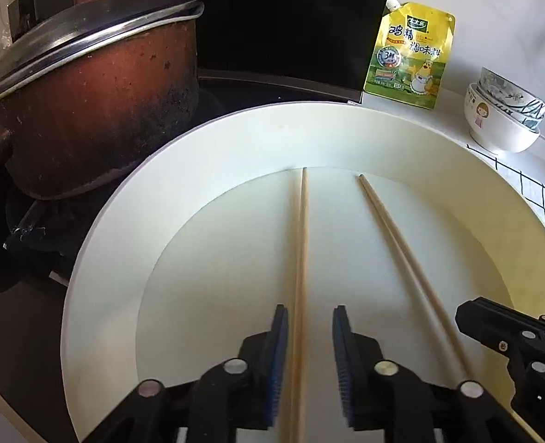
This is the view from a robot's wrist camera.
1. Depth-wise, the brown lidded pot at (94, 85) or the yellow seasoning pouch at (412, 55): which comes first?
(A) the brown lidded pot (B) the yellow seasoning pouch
(A) the brown lidded pot
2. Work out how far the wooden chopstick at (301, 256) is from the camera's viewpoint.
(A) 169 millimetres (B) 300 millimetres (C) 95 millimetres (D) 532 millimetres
(A) 169 millimetres
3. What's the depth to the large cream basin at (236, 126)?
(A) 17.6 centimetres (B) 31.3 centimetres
(A) 17.6 centimetres
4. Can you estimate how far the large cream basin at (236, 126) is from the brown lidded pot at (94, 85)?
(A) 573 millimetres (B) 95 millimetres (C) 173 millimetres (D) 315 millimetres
(B) 95 millimetres
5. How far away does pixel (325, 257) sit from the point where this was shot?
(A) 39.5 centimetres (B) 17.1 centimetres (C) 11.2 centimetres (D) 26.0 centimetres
(B) 17.1 centimetres
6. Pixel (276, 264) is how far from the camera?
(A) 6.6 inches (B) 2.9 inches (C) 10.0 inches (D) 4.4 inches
(A) 6.6 inches
